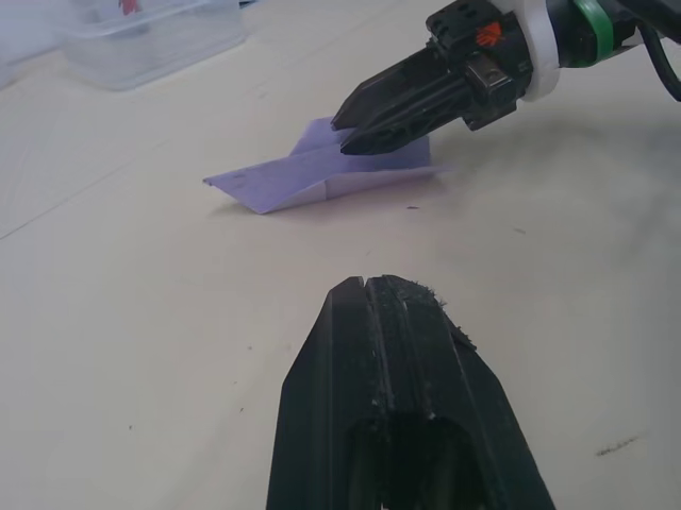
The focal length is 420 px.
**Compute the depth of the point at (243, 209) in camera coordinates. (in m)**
0.279 meters

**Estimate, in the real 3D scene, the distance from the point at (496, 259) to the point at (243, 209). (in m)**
0.162 meters

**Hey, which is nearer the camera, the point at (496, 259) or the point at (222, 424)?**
the point at (222, 424)

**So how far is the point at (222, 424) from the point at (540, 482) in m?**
0.142 meters

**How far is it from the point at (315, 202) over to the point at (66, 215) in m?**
0.183 meters

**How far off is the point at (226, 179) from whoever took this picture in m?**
0.251 meters

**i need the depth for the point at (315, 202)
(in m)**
0.271 meters

